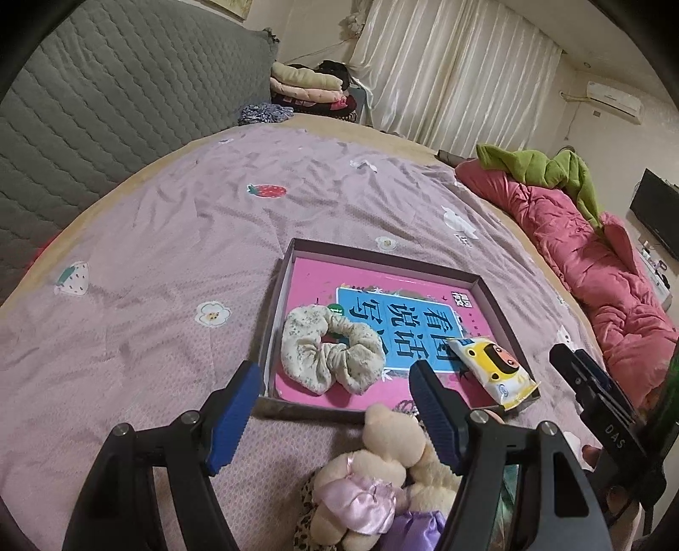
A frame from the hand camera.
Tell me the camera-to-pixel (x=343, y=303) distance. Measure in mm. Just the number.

308

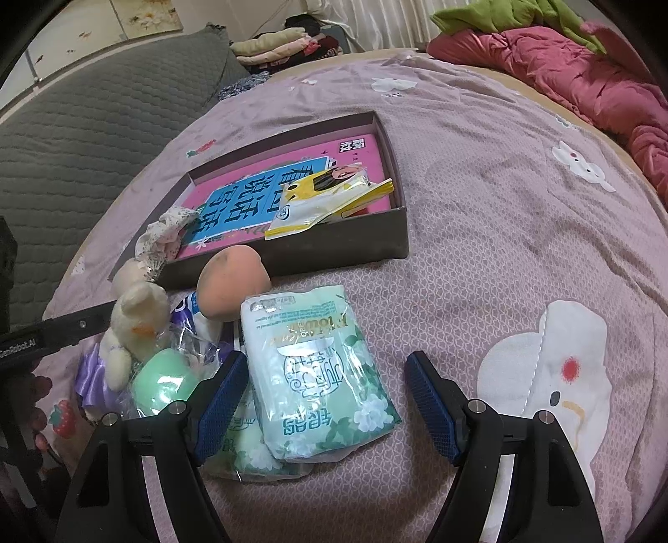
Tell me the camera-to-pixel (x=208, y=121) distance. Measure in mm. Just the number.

592

